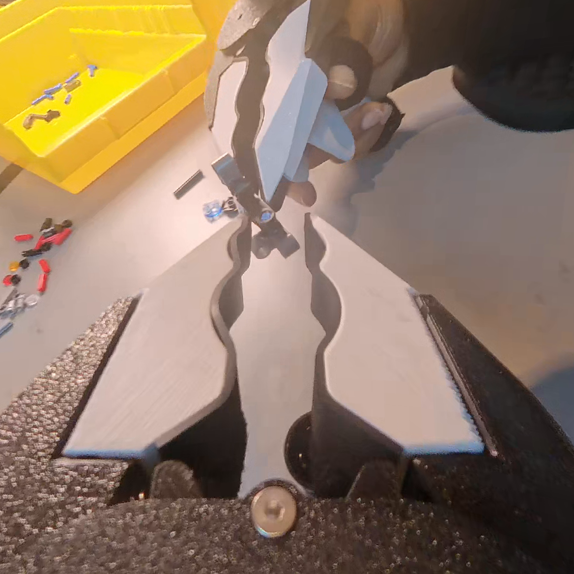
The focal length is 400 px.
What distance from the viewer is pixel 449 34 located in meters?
0.246

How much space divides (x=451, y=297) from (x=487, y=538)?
167mm

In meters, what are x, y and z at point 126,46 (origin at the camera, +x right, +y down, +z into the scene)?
(-0.196, -0.295, 0.462)

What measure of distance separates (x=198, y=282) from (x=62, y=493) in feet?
0.172

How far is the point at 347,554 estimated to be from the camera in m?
0.050

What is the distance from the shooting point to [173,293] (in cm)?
9.6

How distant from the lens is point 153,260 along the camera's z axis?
11.04 inches

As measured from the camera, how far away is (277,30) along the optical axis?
0.649 ft

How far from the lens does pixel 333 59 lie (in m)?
0.173

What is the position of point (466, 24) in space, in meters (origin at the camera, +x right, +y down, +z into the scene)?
(0.116, -0.171, 0.244)

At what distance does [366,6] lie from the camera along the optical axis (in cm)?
21.6

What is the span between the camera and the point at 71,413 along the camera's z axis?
7.0cm

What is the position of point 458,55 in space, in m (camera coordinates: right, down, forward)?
(0.119, -0.161, 0.263)

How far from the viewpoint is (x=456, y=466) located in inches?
2.51
